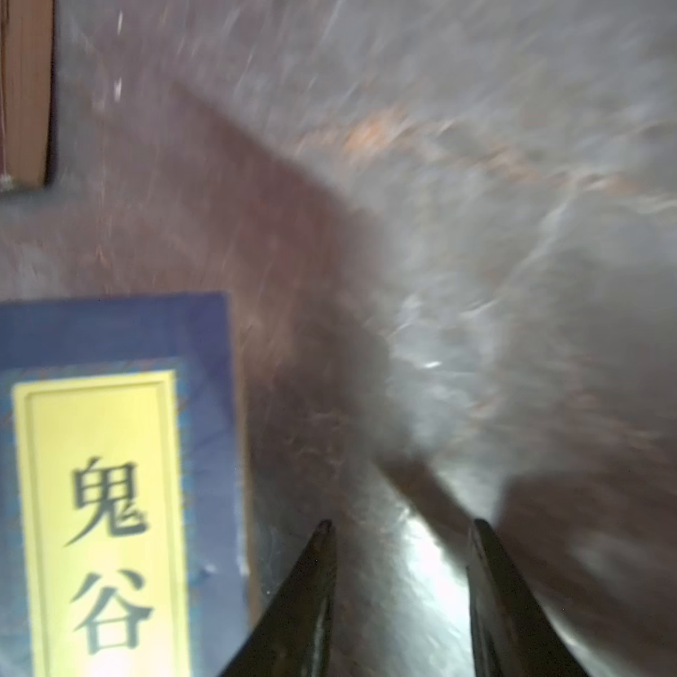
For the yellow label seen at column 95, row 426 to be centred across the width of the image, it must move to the right.
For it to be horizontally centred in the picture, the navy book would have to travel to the right.
